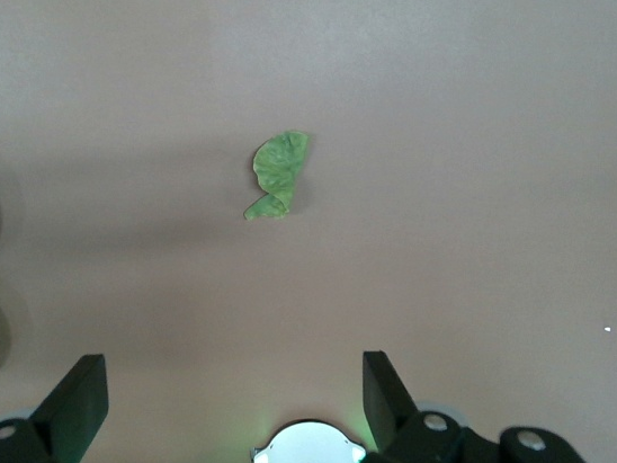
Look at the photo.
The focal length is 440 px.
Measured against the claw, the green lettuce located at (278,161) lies right.
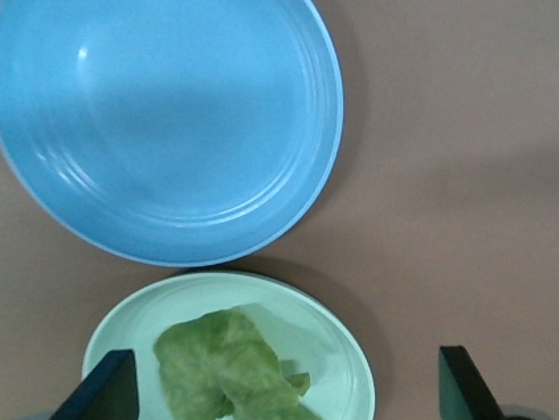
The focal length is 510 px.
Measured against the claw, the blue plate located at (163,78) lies left.
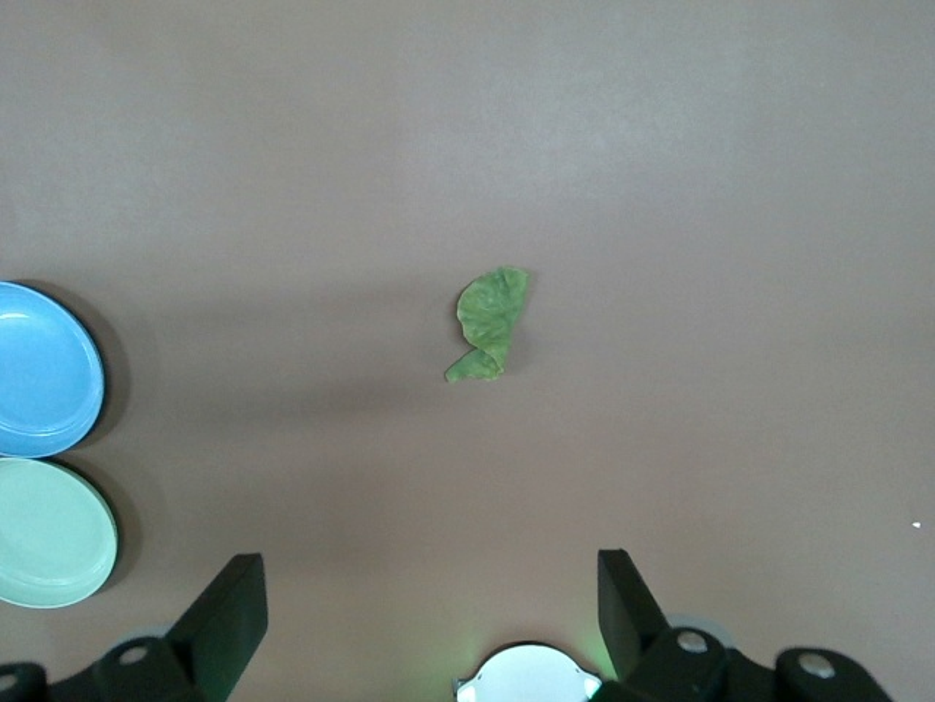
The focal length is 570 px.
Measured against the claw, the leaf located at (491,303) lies right.
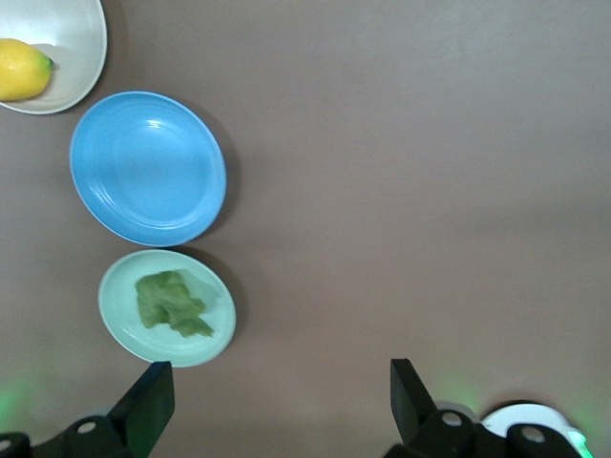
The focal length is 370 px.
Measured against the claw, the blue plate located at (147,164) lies left.
